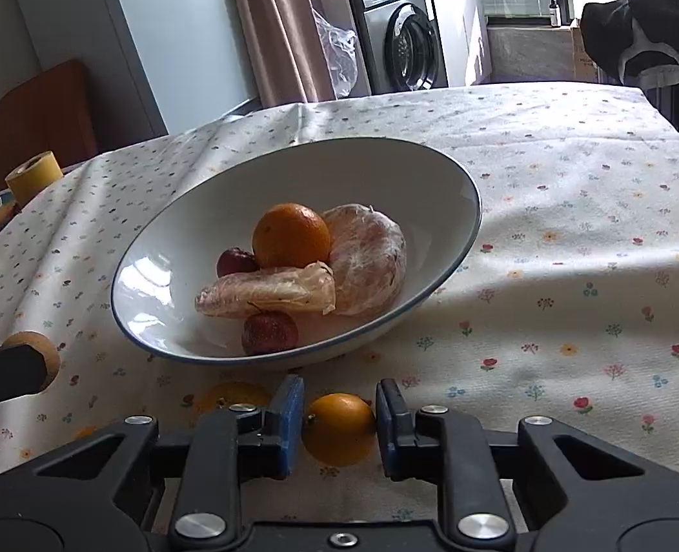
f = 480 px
Which one is more distant from the lens: the yellow tape roll at x=34, y=175 or the bowl at x=459, y=182? Answer in a sentence.
Answer: Of the yellow tape roll at x=34, y=175 and the bowl at x=459, y=182, the more distant from the viewpoint is the yellow tape roll.
How far is the black garment at x=665, y=20 from where the picture was taken? Answer in a sentence.
Answer: The black garment at x=665, y=20 lies at roughly 77.3 cm from the camera.
Find the distance between the small orange at x=339, y=429 and the camera. Answer in a sentence.
Answer: The camera is separated from the small orange at x=339, y=429 by 12.0 cm.
If I'm looking through this camera, how far away is the point at x=162, y=397? Answer in a sentence.
Answer: From the viewpoint of this photo, the point at x=162, y=397 is 22.7 cm away.
